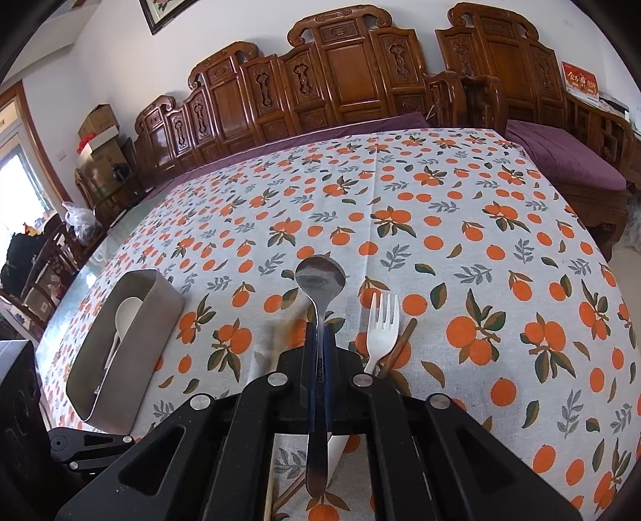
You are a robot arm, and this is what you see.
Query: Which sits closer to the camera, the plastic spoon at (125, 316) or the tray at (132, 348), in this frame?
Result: The tray
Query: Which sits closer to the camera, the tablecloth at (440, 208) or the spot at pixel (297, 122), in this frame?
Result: The tablecloth at (440, 208)
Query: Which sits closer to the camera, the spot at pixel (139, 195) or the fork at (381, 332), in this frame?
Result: The fork at (381, 332)
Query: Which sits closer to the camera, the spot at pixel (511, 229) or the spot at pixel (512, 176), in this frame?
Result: The spot at pixel (511, 229)
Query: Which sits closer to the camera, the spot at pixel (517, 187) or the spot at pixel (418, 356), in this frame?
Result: The spot at pixel (418, 356)
